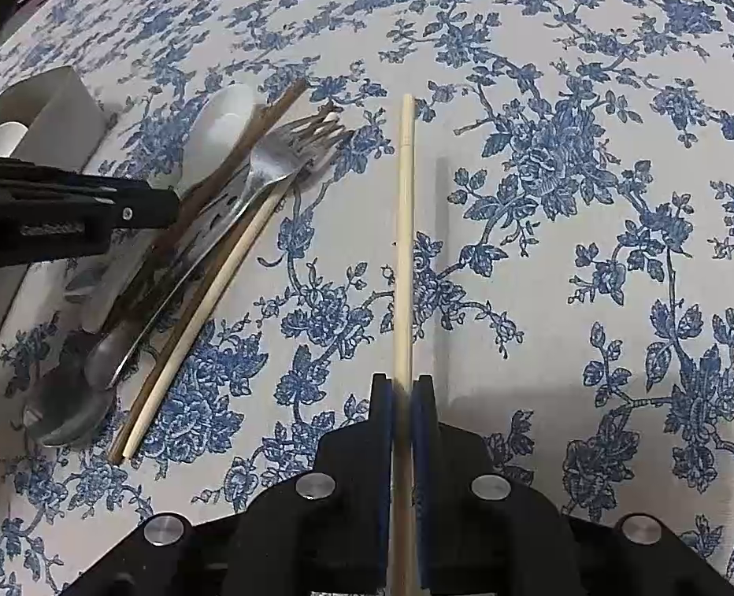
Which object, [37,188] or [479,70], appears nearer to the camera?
[37,188]

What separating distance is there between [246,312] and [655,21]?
31.3cm

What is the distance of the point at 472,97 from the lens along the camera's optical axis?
9.18 inches

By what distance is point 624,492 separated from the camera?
0.433 ft

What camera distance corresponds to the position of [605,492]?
0.134 metres

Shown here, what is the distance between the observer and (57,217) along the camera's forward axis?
123 mm

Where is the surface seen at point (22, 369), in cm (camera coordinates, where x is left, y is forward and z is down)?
(18.5, 21.0, 4.0)

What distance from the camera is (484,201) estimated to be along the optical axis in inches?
7.82

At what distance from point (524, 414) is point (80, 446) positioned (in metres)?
0.184

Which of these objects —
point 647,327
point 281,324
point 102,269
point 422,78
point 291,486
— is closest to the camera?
point 291,486

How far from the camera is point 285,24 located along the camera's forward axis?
0.314 metres

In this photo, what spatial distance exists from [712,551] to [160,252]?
25.9 centimetres

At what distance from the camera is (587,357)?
15.7cm

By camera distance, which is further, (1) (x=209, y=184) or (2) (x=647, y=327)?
(1) (x=209, y=184)

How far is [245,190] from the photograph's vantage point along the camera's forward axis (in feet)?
0.746

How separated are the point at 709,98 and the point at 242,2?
1.214 ft

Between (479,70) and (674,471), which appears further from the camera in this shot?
(479,70)

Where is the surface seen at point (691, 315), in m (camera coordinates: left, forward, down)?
(-0.121, 0.153, 0.008)

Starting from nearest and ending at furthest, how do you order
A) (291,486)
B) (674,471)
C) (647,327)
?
(291,486), (674,471), (647,327)

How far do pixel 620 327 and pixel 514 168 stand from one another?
8.7 cm

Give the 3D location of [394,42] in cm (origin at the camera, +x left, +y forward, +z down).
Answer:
(-1.6, 27.3, -15.9)

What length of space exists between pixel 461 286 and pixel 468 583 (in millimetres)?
126

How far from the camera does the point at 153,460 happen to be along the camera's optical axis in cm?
17.2
